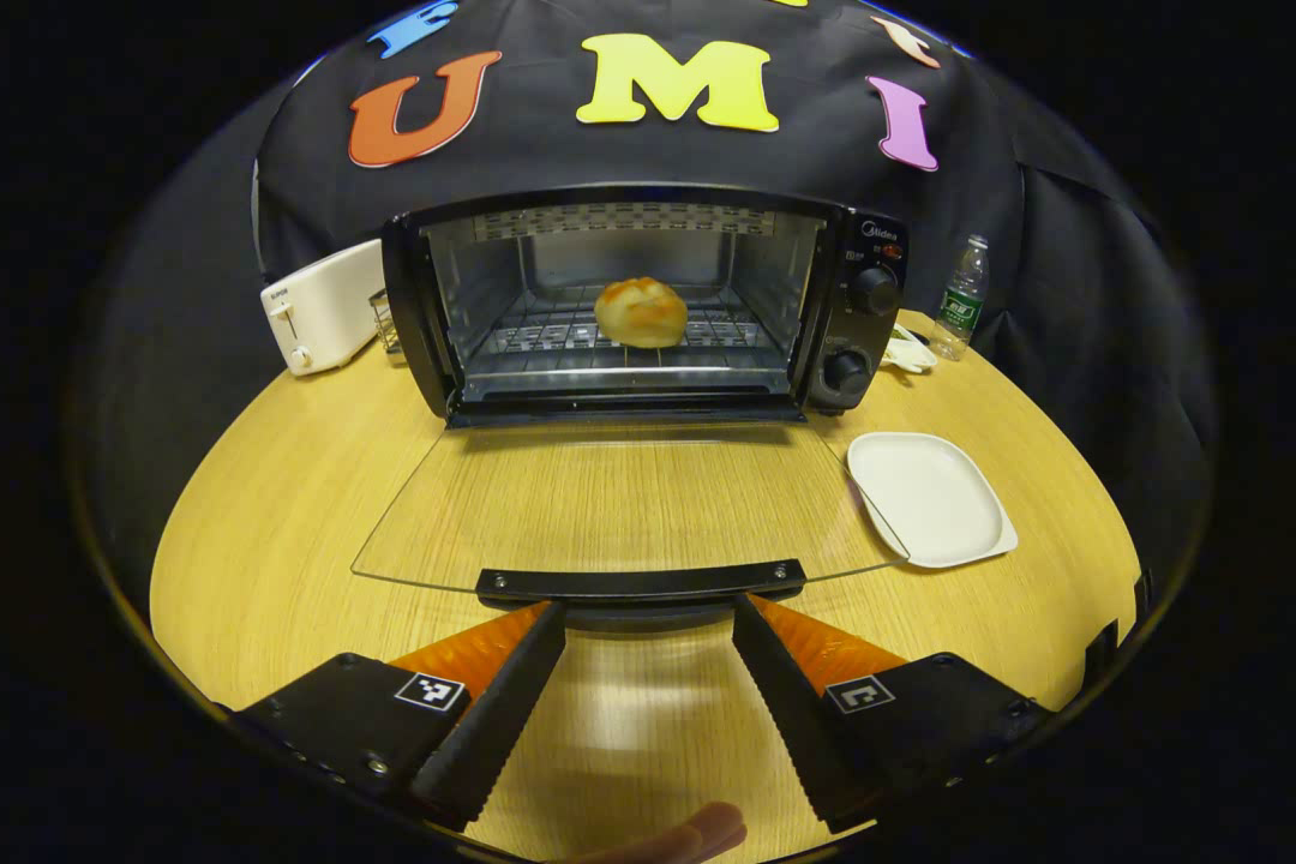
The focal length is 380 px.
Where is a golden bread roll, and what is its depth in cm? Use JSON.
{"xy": [641, 311], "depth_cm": 24.6}
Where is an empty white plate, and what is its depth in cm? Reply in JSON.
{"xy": [933, 497], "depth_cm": 22.3}
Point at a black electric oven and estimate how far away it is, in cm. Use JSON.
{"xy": [855, 312], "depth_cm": 20.6}
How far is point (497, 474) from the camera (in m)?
0.25
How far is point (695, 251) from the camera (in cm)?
36.0
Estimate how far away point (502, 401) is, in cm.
25.4
